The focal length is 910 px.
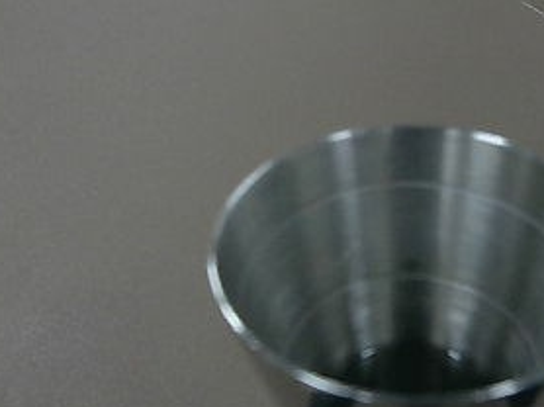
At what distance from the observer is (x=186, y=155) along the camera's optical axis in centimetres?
32.4

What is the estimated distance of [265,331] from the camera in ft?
0.39

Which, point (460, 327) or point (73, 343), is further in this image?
point (73, 343)

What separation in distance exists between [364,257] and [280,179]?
19 mm

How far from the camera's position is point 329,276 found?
5.05 inches

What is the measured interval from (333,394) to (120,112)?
0.27m

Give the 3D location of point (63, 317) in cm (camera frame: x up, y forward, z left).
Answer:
(-3.1, 26.7, 5.7)

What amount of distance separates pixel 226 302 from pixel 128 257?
7.29 inches

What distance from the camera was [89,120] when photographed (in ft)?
1.14

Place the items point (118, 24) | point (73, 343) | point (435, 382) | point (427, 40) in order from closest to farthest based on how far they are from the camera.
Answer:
point (435, 382) → point (73, 343) → point (427, 40) → point (118, 24)

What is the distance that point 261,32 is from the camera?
0.39 meters

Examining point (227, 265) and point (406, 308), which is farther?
point (406, 308)

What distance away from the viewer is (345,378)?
13.4cm

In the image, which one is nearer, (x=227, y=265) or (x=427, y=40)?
(x=227, y=265)

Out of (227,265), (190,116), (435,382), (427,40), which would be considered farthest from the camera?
(427,40)

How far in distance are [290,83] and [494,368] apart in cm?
24.1

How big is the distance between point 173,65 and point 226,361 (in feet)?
0.53

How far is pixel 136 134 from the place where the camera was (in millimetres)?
337

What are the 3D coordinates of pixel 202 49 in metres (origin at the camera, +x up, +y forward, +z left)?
(0.064, 0.383, 0.029)

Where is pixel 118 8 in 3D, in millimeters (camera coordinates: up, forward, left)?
(89, 418, 69)

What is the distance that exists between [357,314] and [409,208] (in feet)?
0.06

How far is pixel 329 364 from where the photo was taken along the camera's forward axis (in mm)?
133

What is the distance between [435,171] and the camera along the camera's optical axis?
0.12m
